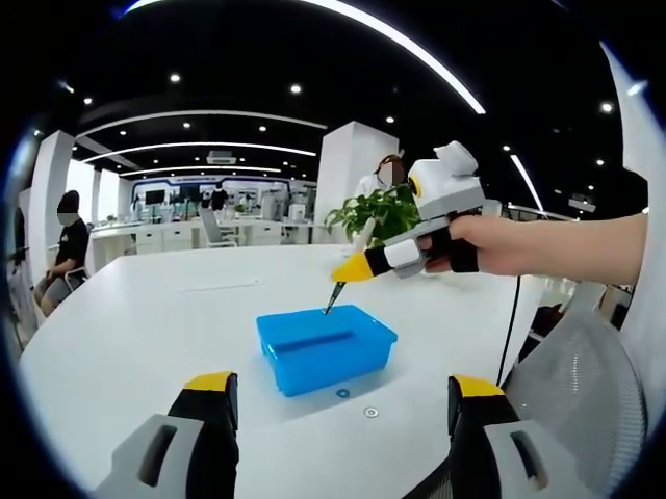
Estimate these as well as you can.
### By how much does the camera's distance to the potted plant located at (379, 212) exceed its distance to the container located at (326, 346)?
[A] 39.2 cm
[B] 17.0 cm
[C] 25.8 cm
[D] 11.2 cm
A

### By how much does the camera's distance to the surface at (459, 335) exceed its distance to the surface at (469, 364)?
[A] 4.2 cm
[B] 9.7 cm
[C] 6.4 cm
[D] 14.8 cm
B

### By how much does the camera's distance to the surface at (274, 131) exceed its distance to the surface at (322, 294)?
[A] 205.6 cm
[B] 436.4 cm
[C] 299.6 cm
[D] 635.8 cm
C

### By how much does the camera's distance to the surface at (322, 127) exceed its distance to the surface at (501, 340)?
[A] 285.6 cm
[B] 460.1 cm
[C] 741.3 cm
A

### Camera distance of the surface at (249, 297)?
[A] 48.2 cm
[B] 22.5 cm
A

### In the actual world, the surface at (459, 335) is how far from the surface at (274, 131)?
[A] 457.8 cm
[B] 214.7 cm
A

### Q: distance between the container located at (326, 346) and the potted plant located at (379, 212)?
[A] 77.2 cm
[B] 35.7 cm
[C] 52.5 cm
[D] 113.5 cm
C

